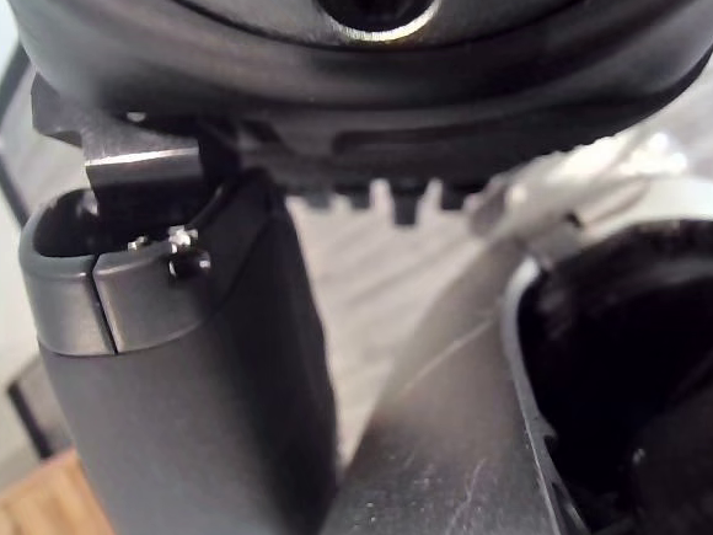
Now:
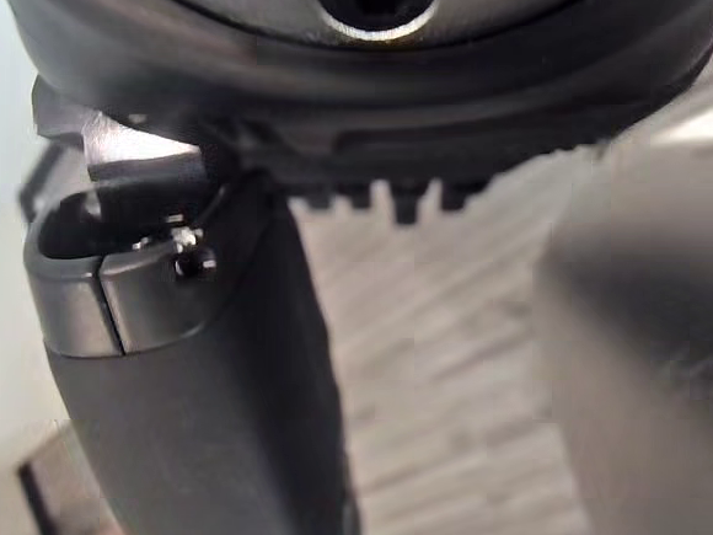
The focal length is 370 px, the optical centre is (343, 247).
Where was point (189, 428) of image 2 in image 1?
moved
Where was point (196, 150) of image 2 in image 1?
moved
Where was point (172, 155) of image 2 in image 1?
moved
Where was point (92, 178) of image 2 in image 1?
on the gripper
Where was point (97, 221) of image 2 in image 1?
on the gripper
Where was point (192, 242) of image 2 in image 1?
moved
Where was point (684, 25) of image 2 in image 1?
on the gripper
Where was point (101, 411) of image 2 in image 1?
on the gripper
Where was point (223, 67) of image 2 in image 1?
on the gripper
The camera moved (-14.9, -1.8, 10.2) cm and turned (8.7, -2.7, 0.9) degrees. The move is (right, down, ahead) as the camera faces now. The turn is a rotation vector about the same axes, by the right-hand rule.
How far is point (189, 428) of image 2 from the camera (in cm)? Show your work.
Match in image 1: it moved, so can't triangulate
Depth by eye ≈ 5.8 cm
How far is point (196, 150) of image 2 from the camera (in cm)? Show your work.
Match in image 1: it moved, so can't triangulate
Depth by eye ≈ 5.6 cm
